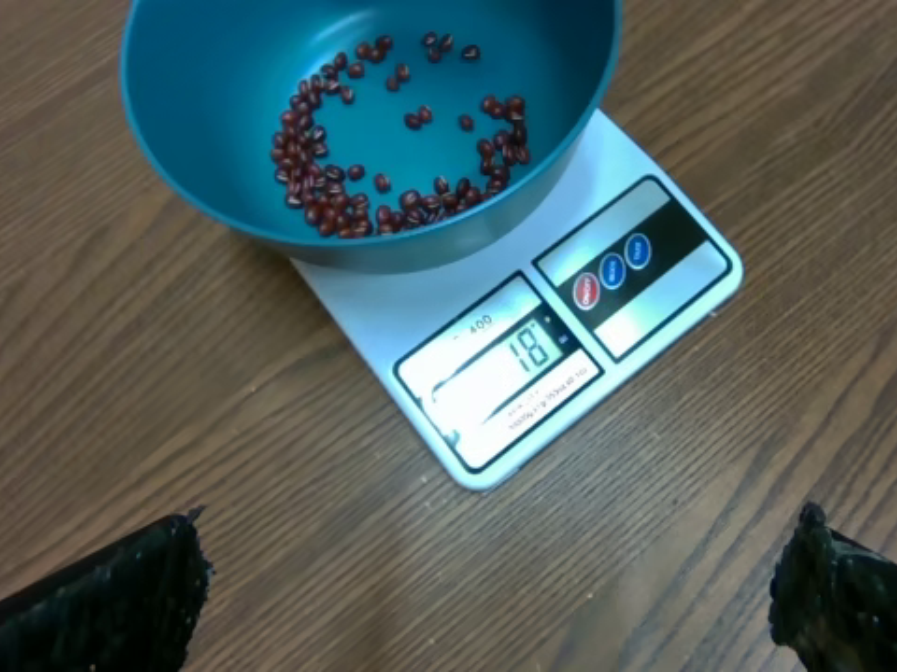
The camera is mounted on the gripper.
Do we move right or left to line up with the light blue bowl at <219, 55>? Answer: Left
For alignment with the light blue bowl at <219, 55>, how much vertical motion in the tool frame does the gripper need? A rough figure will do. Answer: Up by 0.07 m
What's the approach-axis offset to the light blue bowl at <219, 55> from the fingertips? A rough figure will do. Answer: 0.19 m
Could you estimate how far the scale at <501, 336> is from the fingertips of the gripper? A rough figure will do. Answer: 0.16 m
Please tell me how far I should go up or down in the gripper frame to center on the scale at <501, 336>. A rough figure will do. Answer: Down by 0.04 m
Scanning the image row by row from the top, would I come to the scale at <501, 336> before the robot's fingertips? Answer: Yes
